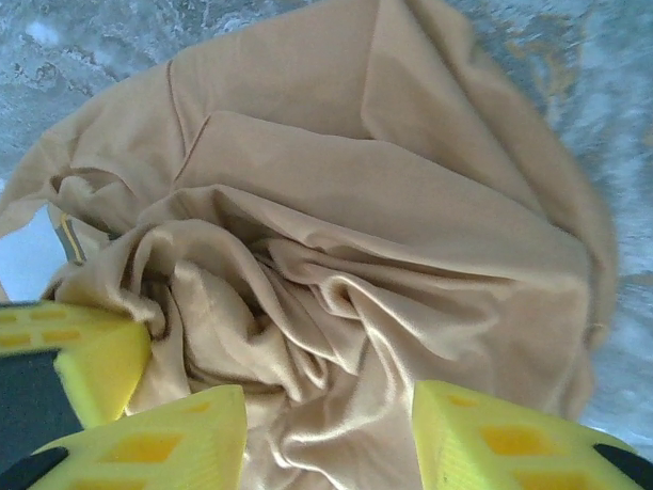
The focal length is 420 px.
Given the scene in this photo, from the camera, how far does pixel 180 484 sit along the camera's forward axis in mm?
57

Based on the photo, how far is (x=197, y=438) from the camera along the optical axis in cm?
6.7

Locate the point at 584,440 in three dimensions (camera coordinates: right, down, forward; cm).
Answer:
(4.0, 3.0, 6.4)

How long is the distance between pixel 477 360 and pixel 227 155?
0.126m

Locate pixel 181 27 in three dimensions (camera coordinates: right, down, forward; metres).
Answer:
(-0.076, -0.114, 0.216)

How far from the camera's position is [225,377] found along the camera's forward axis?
0.528 ft

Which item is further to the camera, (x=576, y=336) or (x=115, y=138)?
(x=115, y=138)

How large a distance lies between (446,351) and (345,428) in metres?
0.054

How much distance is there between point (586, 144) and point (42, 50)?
0.312 m

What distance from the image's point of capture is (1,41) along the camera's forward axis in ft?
0.914

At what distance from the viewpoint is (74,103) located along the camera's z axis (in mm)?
257

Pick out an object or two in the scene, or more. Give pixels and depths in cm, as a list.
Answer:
- t-shirt (334, 309): 15.3 cm

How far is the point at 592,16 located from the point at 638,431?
15.1cm

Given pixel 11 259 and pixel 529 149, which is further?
pixel 11 259

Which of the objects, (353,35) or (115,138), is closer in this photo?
(353,35)

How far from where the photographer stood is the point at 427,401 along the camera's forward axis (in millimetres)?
82

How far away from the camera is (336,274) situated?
14.9 centimetres

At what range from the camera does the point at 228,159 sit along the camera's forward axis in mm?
175
